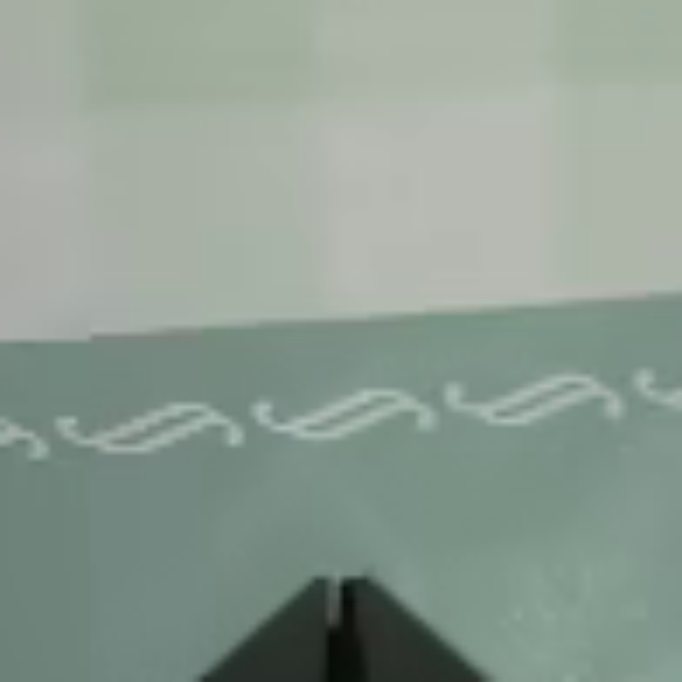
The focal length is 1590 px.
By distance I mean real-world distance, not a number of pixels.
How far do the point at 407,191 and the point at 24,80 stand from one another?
0.233ft

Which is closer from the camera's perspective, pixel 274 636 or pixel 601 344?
pixel 274 636

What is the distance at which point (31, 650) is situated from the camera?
0.317 meters

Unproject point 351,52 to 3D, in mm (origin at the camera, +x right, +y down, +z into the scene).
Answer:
(2, -51, 280)

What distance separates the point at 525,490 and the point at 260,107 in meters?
0.093

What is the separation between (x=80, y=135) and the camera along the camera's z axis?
0.918 ft

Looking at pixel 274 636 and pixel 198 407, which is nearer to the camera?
pixel 274 636

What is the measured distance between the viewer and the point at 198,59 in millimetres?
278

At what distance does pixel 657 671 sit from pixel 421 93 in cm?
13.4

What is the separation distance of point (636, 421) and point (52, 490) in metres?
0.114

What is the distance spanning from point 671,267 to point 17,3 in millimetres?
129

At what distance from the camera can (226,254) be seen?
29.0cm

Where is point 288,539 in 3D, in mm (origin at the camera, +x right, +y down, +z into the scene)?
(-10, 39, 314)

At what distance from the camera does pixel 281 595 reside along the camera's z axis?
0.318 m

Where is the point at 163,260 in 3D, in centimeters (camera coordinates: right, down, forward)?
(-3.2, -1.5, 28.9)

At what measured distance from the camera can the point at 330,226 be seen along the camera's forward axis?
0.292m

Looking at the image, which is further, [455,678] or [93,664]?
[93,664]

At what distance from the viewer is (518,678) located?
1.087ft

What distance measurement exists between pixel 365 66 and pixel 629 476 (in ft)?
0.323

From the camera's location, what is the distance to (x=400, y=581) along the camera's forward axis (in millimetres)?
320

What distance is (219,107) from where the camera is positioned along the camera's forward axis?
28.1 centimetres
